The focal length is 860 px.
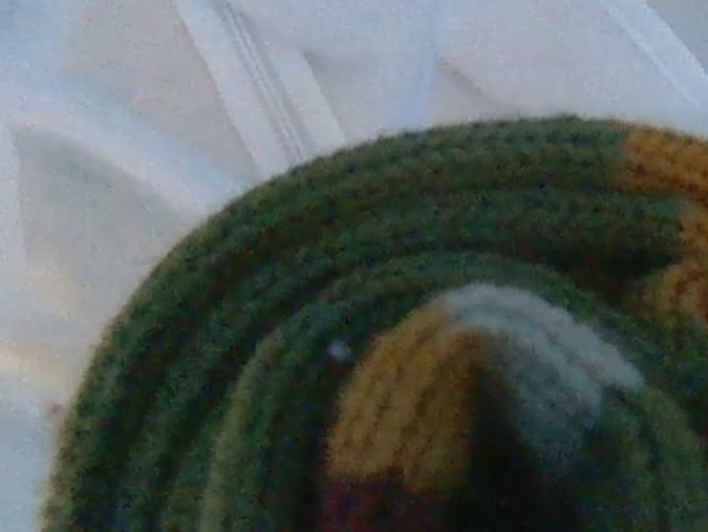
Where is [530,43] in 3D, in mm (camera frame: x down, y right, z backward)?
(-73, 58, -275)

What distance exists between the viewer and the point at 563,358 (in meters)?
0.061

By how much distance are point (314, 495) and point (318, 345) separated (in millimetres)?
11

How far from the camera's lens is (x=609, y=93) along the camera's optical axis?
10.94 inches

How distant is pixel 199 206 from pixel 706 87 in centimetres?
17.5

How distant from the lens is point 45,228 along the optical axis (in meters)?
0.244

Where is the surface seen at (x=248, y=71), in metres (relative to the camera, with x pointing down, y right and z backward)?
(-0.057, -0.030, -0.256)

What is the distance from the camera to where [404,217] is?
71 millimetres

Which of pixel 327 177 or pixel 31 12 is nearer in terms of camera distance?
pixel 327 177

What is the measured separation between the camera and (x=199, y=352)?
0.233 feet

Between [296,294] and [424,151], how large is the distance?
0.016m

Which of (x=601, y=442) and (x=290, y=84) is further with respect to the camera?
(x=290, y=84)

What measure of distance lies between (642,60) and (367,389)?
0.252 m

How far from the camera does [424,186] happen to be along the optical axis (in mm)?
72

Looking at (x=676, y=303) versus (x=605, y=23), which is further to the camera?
(x=605, y=23)

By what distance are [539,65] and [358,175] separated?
220mm

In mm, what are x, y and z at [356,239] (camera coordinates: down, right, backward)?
(-2, 0, -70)

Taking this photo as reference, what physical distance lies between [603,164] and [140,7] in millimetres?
210

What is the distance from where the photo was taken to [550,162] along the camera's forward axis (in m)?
0.070

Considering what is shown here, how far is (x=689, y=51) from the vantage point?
285 millimetres

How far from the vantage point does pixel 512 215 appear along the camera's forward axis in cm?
6.9

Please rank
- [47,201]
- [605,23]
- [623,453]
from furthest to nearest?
[605,23], [47,201], [623,453]

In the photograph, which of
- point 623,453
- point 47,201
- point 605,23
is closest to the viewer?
point 623,453
